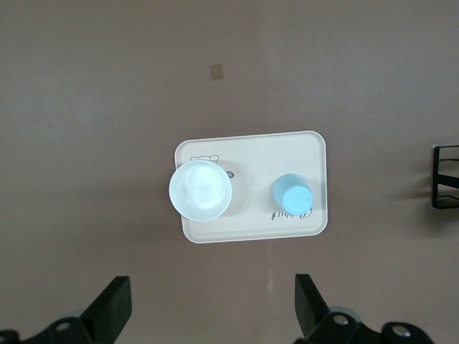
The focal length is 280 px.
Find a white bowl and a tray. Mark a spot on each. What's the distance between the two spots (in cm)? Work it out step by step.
White bowl: pixel (199, 186), depth ≈ 56.5 cm
Tray: pixel (254, 160), depth ≈ 57.1 cm
Gap in the image plane ≈ 12.3 cm
Depth gap = 57.1 - 56.5 = 0.6 cm
Straight-line distance = sqrt(gap in the image plane^2 + depth gap^2) = sqrt(12.3^2 + 0.6^2) = 12.3 cm
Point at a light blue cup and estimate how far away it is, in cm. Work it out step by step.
Pixel: (292, 193)
Edges: (277, 203), (308, 186)
Span in the image = sqrt((308 - 277)^2 + (203 - 186)^2) = 35 px
True span ≈ 6.6 cm
Distance from the camera = focal length * true span / span in the image = 280 * 6.6 / 35 = 52.8 cm
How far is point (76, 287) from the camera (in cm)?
62.3
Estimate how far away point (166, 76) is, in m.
0.549
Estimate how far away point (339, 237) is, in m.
0.594
